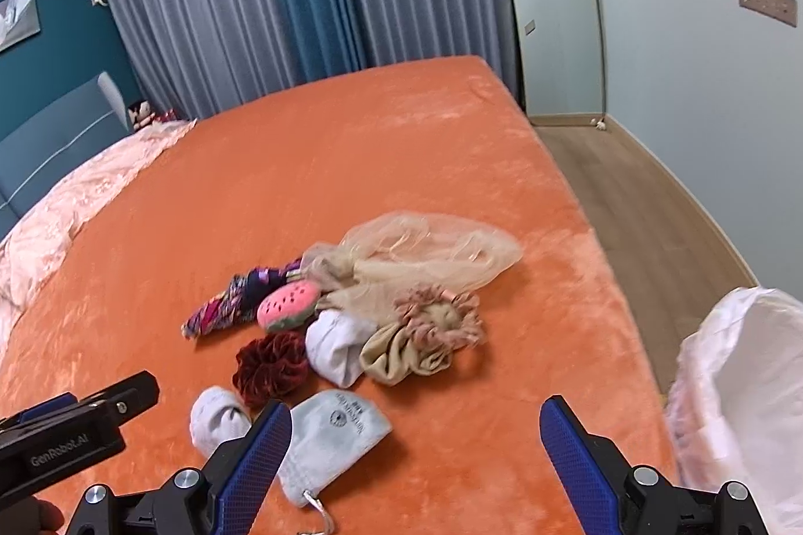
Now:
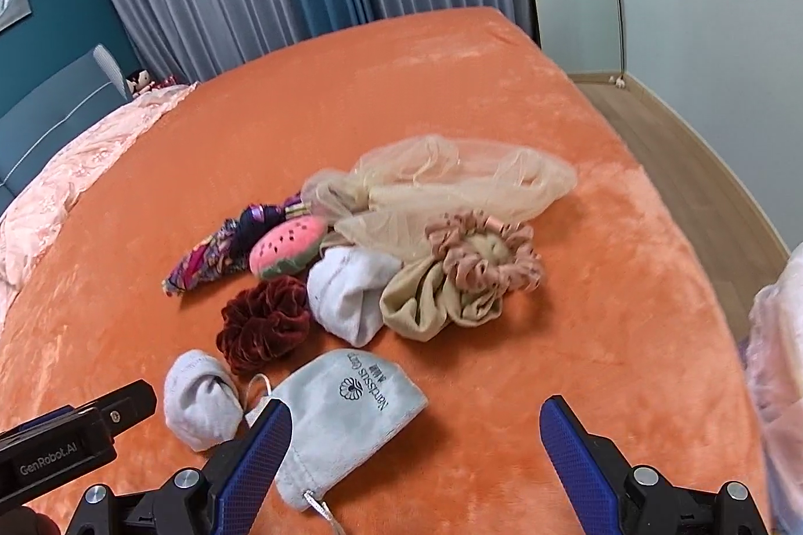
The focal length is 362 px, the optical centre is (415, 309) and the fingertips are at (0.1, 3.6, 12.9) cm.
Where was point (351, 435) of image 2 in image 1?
[338, 451]
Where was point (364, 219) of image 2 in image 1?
[348, 292]
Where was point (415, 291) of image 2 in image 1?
[386, 348]
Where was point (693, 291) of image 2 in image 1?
[617, 342]
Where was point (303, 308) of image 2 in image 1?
[302, 357]
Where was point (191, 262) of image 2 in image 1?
[207, 313]
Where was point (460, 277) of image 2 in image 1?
[417, 340]
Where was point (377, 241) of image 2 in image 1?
[359, 307]
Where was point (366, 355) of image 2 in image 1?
[350, 394]
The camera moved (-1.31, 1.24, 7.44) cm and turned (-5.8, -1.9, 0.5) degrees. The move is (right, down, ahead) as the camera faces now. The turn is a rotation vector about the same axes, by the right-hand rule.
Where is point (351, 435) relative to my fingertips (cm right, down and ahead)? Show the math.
Same point in image 1: (338, 451)
Lens distortion: too large to triangulate
Estimated depth ≈ 16.6 cm
Right of the camera ≈ -3.1 cm
Down from the camera ≈ 6.1 cm
Offset = (right, down, depth) − fingertips = (-3.1, 6.1, 16.6) − (0.1, 3.6, 12.9) = (-3.2, 2.5, 3.7) cm
Would the fingertips close on that exact spot? no
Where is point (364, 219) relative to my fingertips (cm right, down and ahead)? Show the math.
Same point in image 1: (348, 292)
Lens distortion: too large to triangulate
Estimated depth ≈ 23.4 cm
Right of the camera ≈ -3.4 cm
Down from the camera ≈ -6.0 cm
Offset = (right, down, depth) − fingertips = (-3.4, -6.0, 23.4) − (0.1, 3.6, 12.9) = (-3.5, -9.6, 10.5) cm
Would the fingertips close on that exact spot? no
